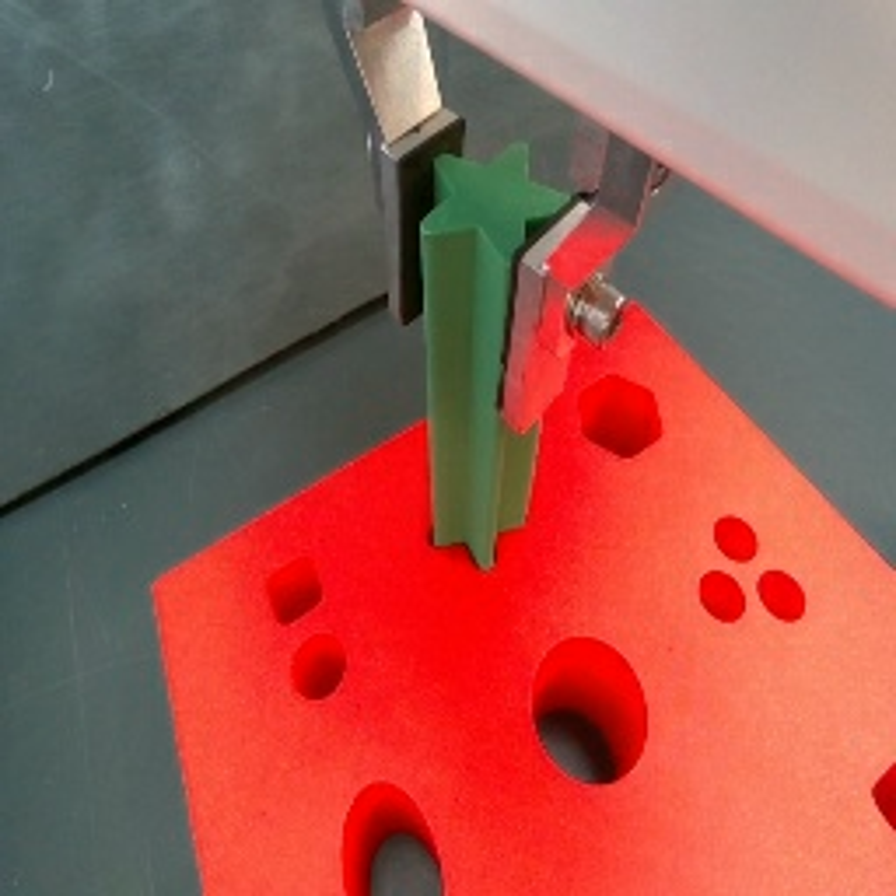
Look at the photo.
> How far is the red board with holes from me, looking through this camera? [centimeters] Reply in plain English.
17.3 cm, roughly.
